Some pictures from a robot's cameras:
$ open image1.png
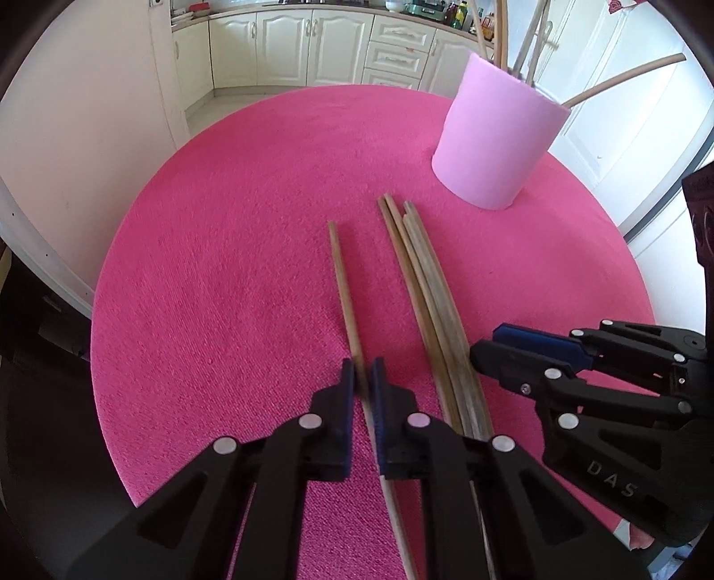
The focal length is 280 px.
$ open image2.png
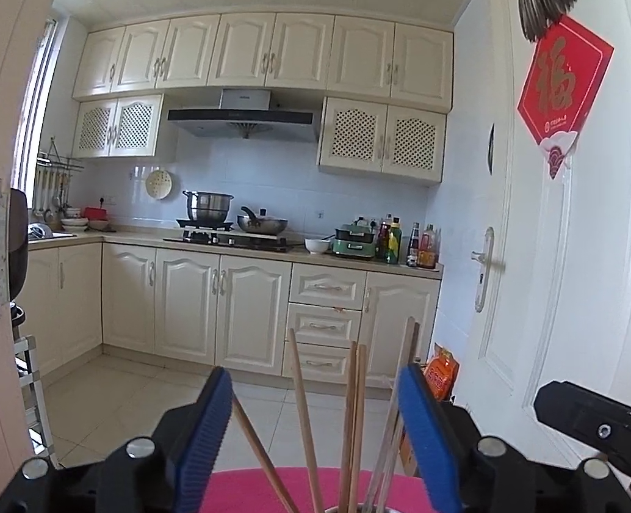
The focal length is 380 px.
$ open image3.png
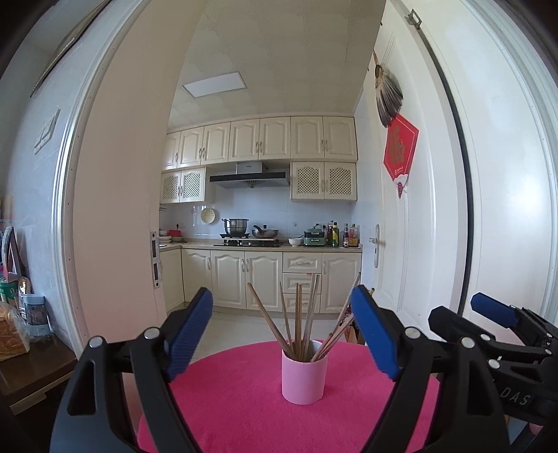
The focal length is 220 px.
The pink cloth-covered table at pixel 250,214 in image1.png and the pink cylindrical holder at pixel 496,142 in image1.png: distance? The real-world distance between the pink cloth-covered table at pixel 250,214 in image1.png and the pink cylindrical holder at pixel 496,142 in image1.png is approximately 17.9 centimeters.
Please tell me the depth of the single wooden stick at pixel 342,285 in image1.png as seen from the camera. The single wooden stick at pixel 342,285 in image1.png lies at roughly 15.3 centimeters from the camera.
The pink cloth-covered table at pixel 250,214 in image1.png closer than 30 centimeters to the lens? yes
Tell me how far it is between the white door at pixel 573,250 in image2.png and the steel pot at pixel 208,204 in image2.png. Taking depth into account, the white door at pixel 573,250 in image2.png and the steel pot at pixel 208,204 in image2.png are 205.0 centimeters apart.
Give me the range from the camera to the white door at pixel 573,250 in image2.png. The camera is separated from the white door at pixel 573,250 in image2.png by 58.3 centimeters.
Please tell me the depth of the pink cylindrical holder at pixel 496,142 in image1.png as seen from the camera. The distance from the camera to the pink cylindrical holder at pixel 496,142 in image1.png comes out to 15.4 centimeters.
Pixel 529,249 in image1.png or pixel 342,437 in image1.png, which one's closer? Between pixel 342,437 in image1.png and pixel 529,249 in image1.png, the one closer to the camera is pixel 342,437 in image1.png.
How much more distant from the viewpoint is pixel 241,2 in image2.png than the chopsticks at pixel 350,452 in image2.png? How much farther pixel 241,2 in image2.png is than the chopsticks at pixel 350,452 in image2.png from the camera: 174.5 centimeters.
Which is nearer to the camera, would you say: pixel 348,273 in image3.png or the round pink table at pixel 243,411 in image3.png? Checking pixel 348,273 in image3.png against the round pink table at pixel 243,411 in image3.png, the one with less depth is the round pink table at pixel 243,411 in image3.png.
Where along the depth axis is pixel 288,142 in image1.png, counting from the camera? Relative to the camera, pixel 288,142 in image1.png sits at a depth of 21.3 centimeters.
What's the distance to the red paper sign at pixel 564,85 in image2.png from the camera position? As far as I can tell, the red paper sign at pixel 564,85 in image2.png is 60.2 centimeters from the camera.
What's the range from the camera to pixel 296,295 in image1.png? The distance from the camera to pixel 296,295 in image1.png is 14.9 centimeters.
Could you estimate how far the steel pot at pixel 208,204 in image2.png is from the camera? As far as I can tell, the steel pot at pixel 208,204 in image2.png is 225.7 centimeters from the camera.
